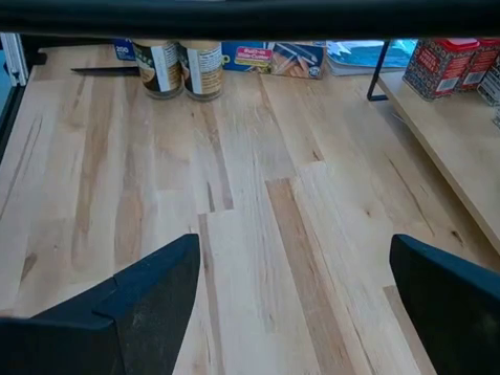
> Sideways bump of the white-lidded spice jar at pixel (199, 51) with the gripper: trailing edge is left or right, camera view?
right
> To fix the centring error on the boxy red-lidded spice tin at pixel (441, 56), should the camera be rotated right or left?
right
